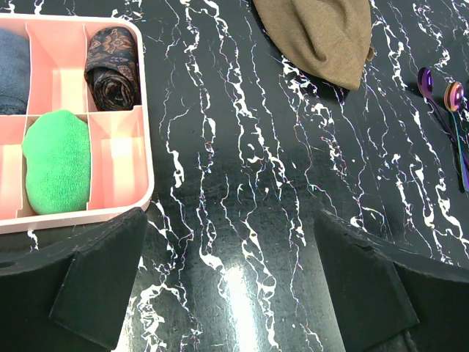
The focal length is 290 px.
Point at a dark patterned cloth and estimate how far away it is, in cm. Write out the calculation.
Location: (111, 71)
Edges: (85, 71), (137, 67)
Apparent span = √((137 - 85)² + (71 - 67)²) = 52 px
Real span ≈ 5.6 cm
Distance = focal length × real span / apparent span = 290 × 5.6 / 52 = 31.2 cm
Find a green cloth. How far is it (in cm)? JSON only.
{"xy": [56, 143], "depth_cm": 27.9}
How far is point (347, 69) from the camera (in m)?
0.460
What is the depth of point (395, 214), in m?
0.433
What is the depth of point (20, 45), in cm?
31.3
